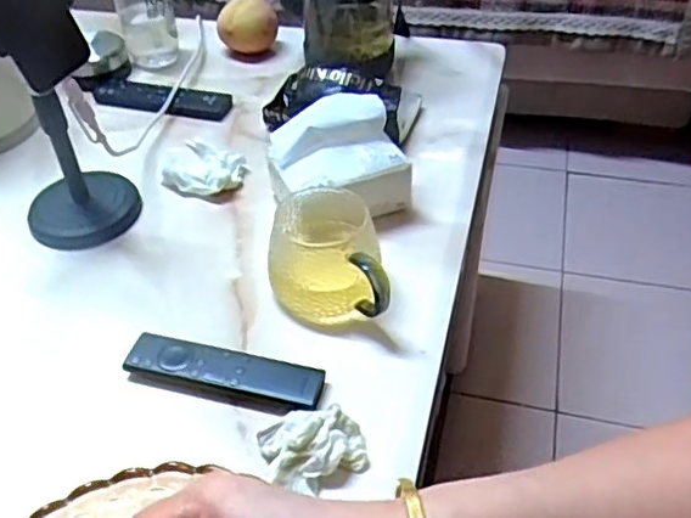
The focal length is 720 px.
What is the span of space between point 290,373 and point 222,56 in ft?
1.770

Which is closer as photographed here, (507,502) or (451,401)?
(507,502)

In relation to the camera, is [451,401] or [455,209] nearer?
[455,209]

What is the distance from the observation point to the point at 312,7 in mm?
854

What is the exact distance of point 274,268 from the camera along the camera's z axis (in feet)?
1.961

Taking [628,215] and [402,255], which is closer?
[402,255]

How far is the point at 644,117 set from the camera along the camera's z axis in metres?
1.536

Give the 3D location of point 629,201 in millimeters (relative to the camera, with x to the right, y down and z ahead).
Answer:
(592, -121, 1523)

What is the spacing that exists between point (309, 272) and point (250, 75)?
16.77 inches

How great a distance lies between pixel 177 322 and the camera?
2.029 feet

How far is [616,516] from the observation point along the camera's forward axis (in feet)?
1.083

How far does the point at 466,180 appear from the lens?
768mm

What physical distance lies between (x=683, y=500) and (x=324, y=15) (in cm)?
68.0

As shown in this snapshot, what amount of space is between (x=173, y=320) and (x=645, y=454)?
1.310 feet

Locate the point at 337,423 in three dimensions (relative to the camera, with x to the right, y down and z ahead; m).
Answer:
(-0.006, 0.117, 0.510)

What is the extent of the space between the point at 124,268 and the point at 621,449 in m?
0.466

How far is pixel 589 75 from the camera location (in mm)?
1420

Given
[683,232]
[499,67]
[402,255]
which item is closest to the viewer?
[402,255]

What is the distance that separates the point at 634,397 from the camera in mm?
1291

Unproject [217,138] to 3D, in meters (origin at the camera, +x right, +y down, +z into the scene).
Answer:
(-0.144, -0.136, 0.807)

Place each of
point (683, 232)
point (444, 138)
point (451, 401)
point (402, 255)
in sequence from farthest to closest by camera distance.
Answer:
point (683, 232) > point (451, 401) > point (444, 138) > point (402, 255)

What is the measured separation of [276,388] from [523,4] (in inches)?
40.86

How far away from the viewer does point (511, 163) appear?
61.36 inches
